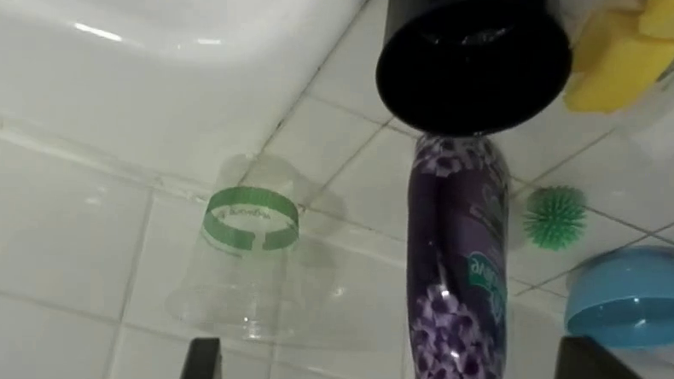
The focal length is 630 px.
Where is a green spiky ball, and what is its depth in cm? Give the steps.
Location: (555, 218)
Endpoints: (555, 185), (555, 250)
Size in pixels = 250 − 185 = 65 px
Real size ≈ 4.2 cm
Distance = focal length × real size / size in pixels = 630 × 4.2 / 65 = 40.7 cm
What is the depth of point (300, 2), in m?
0.30
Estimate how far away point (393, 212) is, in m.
0.46
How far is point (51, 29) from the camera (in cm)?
33.5
